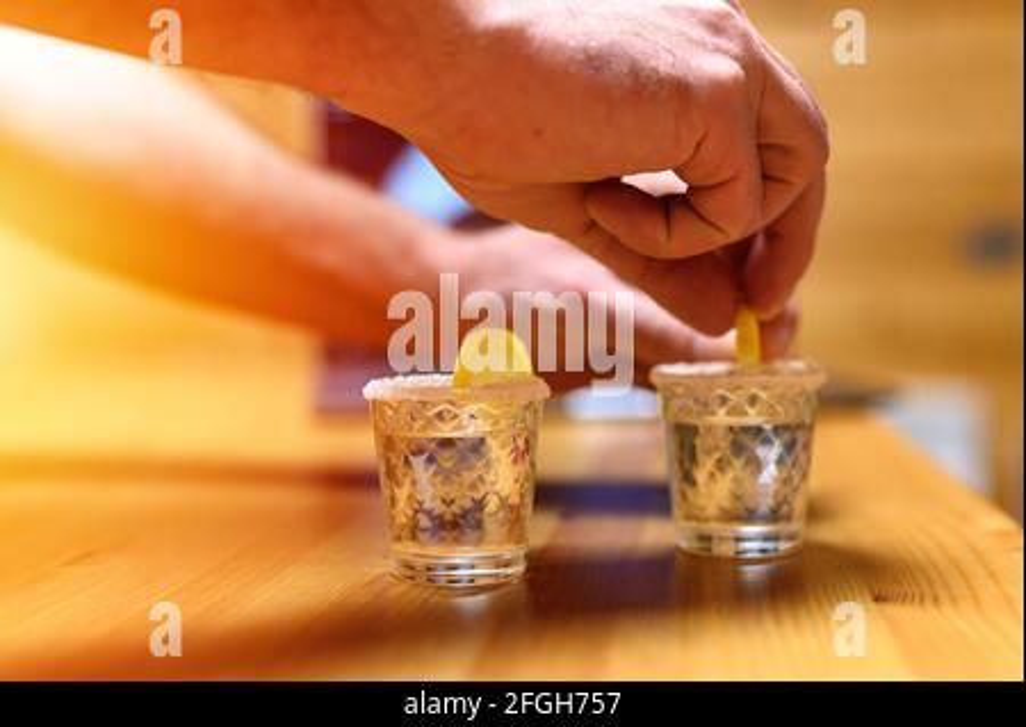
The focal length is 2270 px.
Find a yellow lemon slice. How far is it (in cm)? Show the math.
Pixel: (491, 358)
Edge pixels: (454, 368), (525, 352)
Apparent size = √((525 − 454)² + (368 − 352)²) = 73 px
Actual size ≈ 2.1 cm
Depth = focal length × actual size / apparent size = 2270 × 2.1 / 73 = 65.3 cm
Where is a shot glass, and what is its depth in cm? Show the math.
Pixel: (457, 475)
Edge pixels: (450, 377), (463, 584)
Apparent size = √((463 − 450)² + (584 − 377)²) = 207 px
Actual size ≈ 5.9 cm
Depth = focal length × actual size / apparent size = 2270 × 5.9 / 207 = 64.7 cm
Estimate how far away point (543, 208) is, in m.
0.666
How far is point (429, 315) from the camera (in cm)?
92.4
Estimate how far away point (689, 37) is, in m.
0.614
